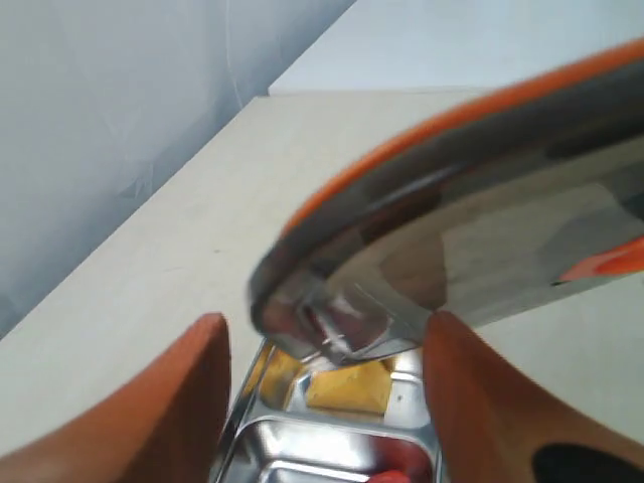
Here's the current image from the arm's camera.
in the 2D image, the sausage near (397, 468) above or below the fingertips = below
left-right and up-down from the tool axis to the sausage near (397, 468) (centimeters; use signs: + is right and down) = [5, 22]
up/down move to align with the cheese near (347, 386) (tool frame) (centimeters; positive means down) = 19
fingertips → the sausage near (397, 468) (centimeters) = 28
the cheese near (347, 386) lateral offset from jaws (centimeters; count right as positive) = 2
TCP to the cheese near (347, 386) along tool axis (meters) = 0.22
